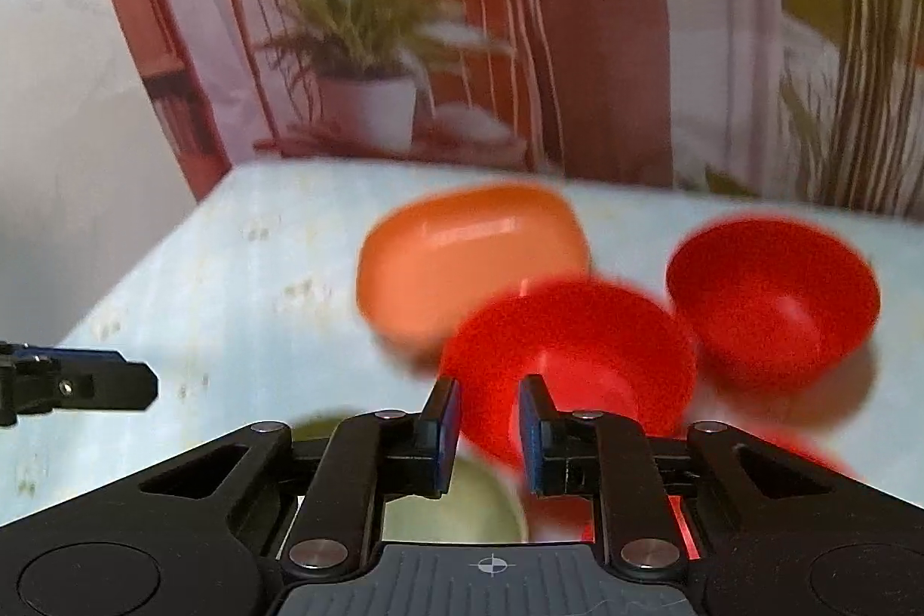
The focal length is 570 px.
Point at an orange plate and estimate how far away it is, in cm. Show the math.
Location: (468, 258)
Edges: (363, 320), (563, 198)
Size in the image = √((563 − 363)² + (320 − 198)²) = 234 px
Physical size ≈ 15.7 cm
Depth = focal length × physical size ÷ size in the image = 570 × 15.7 ÷ 234 = 38.2 cm
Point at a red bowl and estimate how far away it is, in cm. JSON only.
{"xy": [574, 354], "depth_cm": 30.0}
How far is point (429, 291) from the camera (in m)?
0.38
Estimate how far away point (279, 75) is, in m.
0.66
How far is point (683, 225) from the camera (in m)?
0.40
